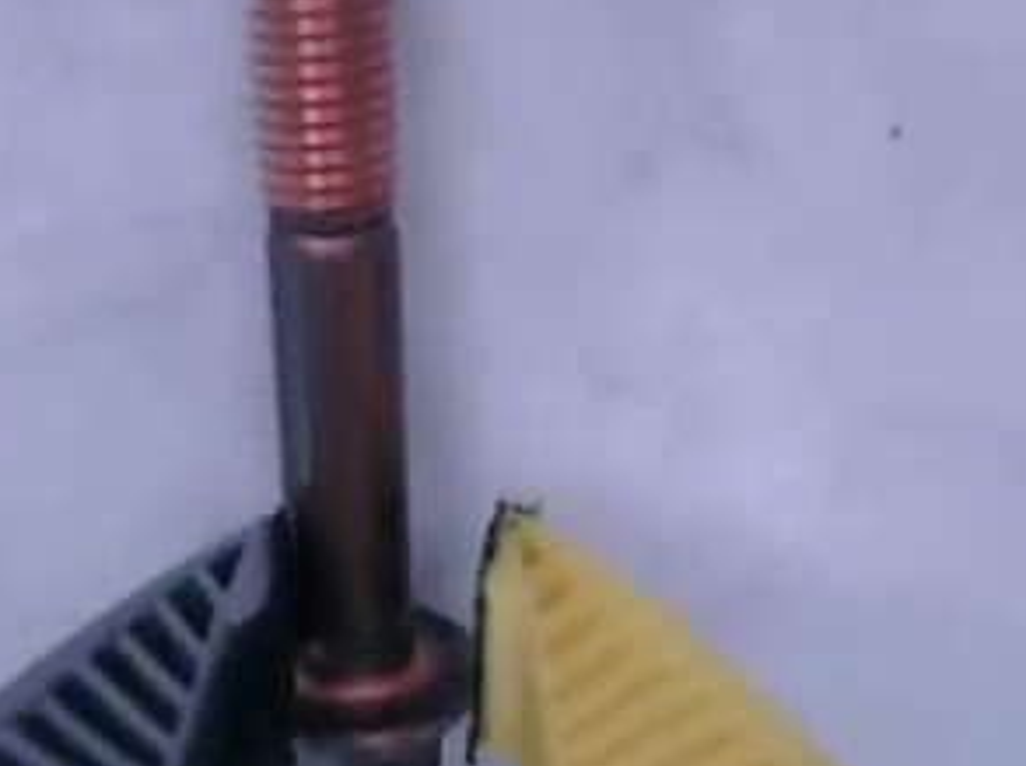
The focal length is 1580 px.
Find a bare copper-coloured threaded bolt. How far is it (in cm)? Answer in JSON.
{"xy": [320, 12], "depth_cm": 11.6}
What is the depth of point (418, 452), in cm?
14.1
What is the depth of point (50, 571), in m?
0.137
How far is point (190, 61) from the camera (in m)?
0.125
